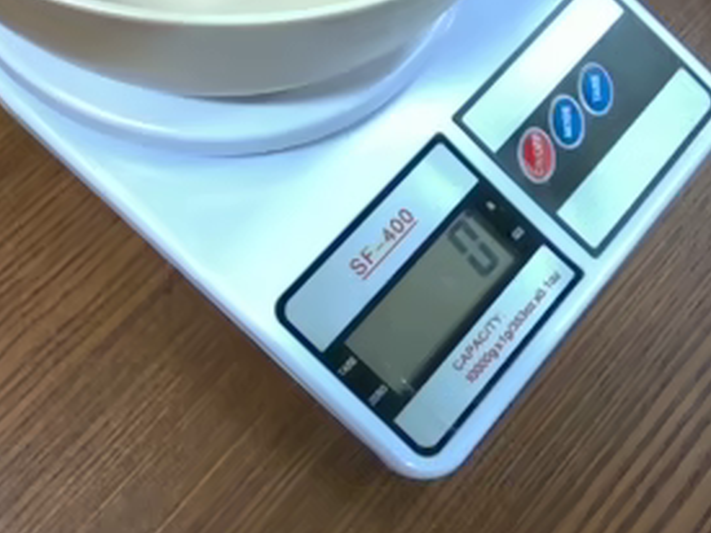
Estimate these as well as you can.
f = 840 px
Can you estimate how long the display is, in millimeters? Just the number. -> 50
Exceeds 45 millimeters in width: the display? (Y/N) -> N
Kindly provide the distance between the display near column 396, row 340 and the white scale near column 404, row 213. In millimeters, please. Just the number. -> 34
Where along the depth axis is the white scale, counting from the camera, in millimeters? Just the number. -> 223
